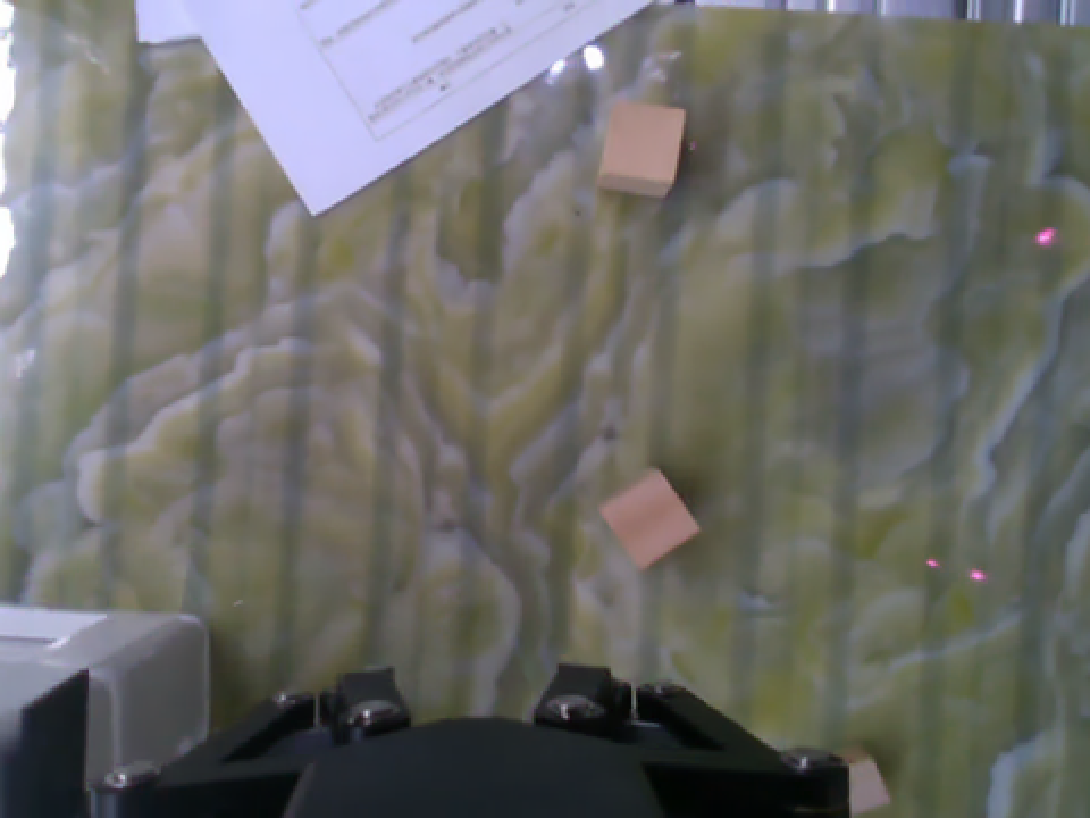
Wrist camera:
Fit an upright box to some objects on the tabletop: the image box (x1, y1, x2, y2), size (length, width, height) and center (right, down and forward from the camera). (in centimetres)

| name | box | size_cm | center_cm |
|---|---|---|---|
| wooden cube | [597, 102, 686, 198] | [3.4, 3.0, 3.0] | [4.0, -10.6, 43.0] |

